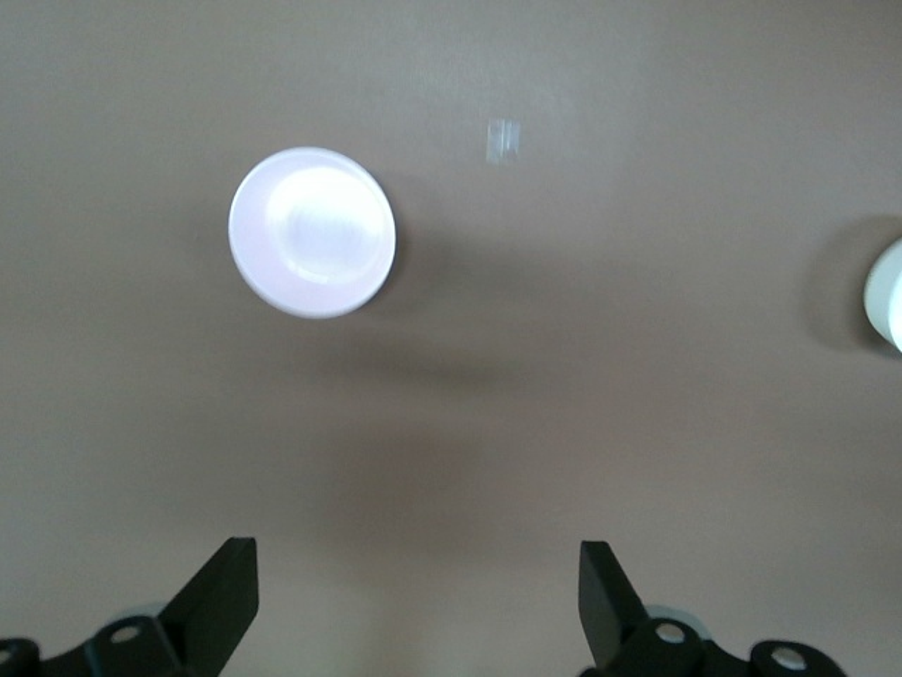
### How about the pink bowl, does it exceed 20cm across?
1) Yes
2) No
2

